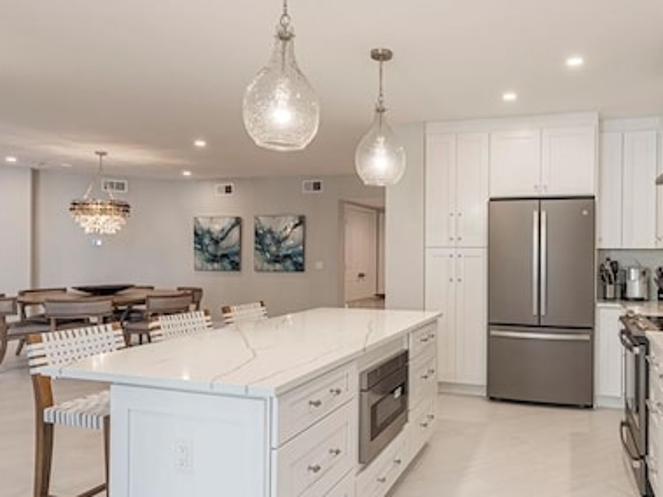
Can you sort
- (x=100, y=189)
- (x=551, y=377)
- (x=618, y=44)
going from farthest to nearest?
(x=100, y=189) > (x=551, y=377) > (x=618, y=44)

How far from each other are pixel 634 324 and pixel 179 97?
3778 millimetres

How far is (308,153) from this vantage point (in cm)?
665

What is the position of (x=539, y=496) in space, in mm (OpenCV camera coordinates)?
(1152, 1371, 2666)

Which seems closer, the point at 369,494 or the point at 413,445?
the point at 369,494

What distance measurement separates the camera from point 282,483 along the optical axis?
170 cm

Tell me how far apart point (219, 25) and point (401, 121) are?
7.46 ft

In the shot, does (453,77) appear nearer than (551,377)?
Yes

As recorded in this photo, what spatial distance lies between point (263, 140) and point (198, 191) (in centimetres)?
741

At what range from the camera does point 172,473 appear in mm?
1825

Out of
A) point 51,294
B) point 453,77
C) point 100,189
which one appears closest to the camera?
point 453,77

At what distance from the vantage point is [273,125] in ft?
7.51

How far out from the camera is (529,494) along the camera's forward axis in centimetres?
270

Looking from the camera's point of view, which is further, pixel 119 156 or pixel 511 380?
pixel 119 156

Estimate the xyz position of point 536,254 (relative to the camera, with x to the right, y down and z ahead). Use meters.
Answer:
(1.76, 0.05, 4.18)

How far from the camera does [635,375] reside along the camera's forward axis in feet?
8.77

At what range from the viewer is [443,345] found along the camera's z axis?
4.68 m

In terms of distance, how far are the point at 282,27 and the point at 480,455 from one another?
2.77 metres

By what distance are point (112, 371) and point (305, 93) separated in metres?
1.32

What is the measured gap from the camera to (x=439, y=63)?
3266 millimetres

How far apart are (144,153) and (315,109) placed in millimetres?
5249

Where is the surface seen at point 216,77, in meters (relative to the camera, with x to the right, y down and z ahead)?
(-0.78, -1.21, 3.87)

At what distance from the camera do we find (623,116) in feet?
13.7
